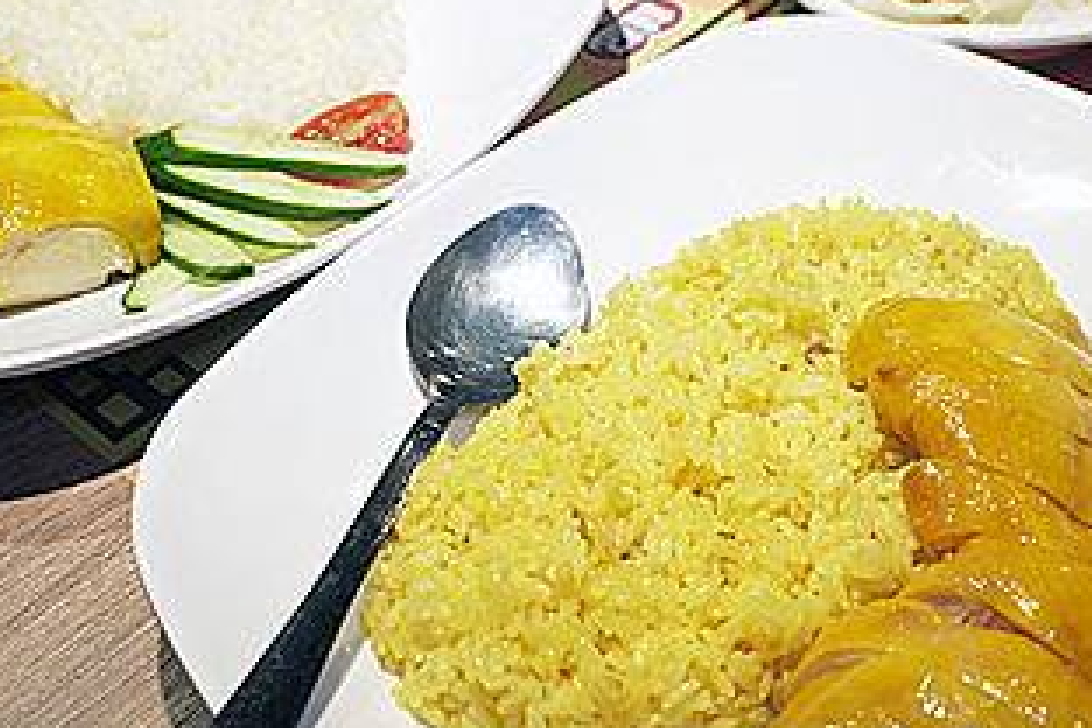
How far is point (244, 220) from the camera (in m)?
0.327
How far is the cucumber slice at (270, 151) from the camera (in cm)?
34.4
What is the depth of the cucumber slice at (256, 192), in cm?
33.3
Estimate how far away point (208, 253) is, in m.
0.320
